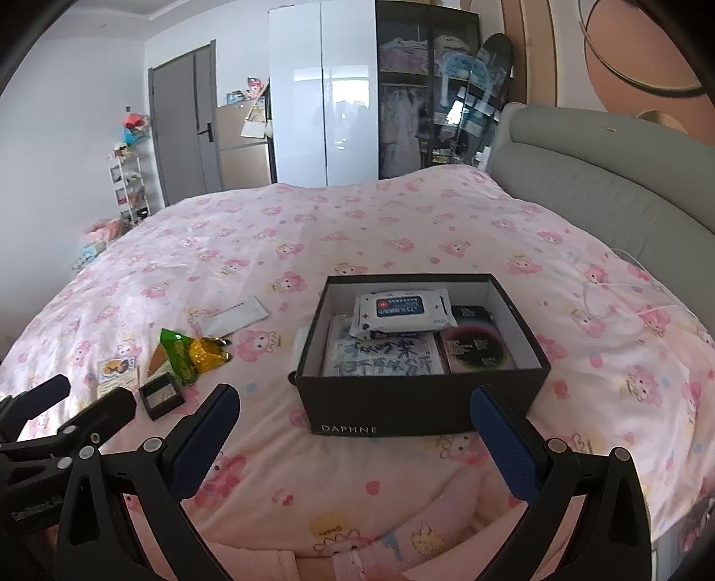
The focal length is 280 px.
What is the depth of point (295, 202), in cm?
104.2
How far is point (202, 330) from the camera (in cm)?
48.5
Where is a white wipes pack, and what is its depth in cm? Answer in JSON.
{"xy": [380, 315], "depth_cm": 42.9}
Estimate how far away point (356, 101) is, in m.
1.558
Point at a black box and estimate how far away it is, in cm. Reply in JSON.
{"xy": [423, 404], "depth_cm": 29.1}
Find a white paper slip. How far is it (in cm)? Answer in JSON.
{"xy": [249, 311], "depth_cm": 53.2}
